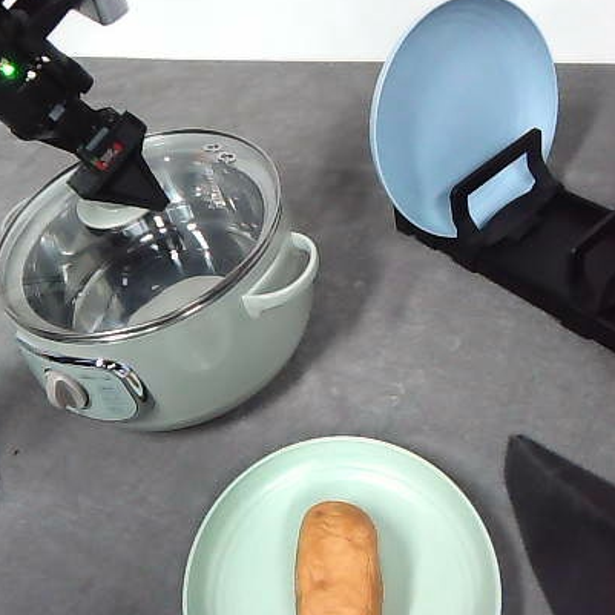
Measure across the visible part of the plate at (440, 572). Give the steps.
Actual span: about 19.6 cm
Edges: (190, 550), (493, 550)
Span in the image = 493 - 190 = 303 px
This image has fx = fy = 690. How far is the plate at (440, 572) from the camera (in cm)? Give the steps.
Distance = focal length * actual span / span in the image = 690 * 19.6 / 303 = 44.6 cm
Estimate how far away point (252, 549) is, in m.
0.48
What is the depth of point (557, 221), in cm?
61.6
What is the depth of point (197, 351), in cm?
49.3
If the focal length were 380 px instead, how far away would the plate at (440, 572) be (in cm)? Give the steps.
Distance = focal length * actual span / span in the image = 380 * 19.6 / 303 = 24.6 cm
